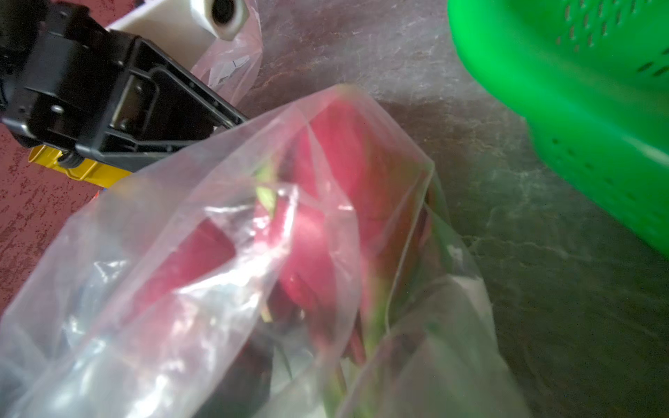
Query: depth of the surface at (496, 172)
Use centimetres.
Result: About 14.2 cm.
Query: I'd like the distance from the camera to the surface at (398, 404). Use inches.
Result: About 2.9 in.
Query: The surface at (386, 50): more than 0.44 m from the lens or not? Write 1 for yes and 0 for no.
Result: 0
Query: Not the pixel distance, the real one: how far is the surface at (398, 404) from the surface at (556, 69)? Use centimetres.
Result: About 9.6 cm.
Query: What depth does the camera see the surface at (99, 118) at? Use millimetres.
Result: About 119 mm.
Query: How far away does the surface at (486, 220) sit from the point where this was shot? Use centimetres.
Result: About 13.6 cm.
